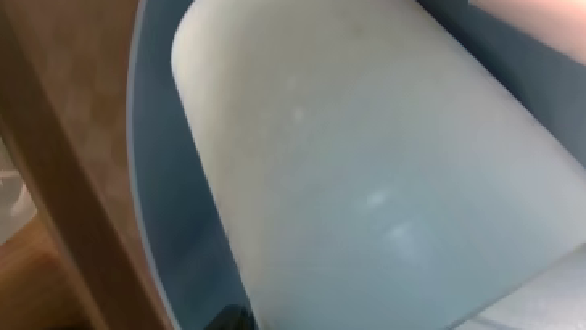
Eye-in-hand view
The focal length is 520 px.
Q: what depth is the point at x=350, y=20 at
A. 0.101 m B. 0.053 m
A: A
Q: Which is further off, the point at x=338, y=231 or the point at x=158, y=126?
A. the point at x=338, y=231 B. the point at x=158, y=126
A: B
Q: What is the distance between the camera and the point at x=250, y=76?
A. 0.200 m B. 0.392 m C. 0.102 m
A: C
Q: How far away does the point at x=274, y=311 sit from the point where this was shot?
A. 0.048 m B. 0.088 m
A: B
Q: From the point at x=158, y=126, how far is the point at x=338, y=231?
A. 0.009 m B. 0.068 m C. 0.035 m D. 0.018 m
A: B
